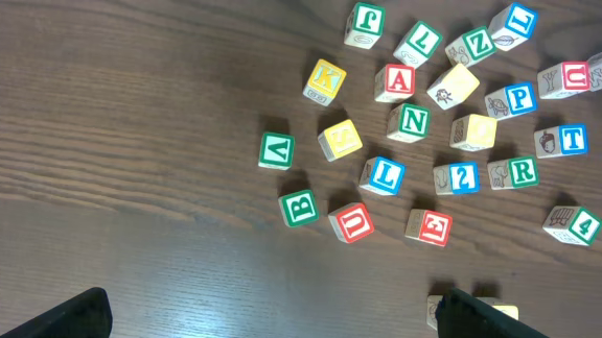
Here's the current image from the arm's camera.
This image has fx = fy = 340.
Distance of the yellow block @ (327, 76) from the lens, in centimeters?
32.9cm.
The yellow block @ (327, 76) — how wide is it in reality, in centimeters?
3.1cm.
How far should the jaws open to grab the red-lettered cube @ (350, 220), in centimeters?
3.6cm.
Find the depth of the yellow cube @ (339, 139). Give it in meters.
0.328m.
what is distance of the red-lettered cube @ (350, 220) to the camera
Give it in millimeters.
324mm.
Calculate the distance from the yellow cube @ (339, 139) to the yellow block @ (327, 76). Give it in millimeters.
62mm.
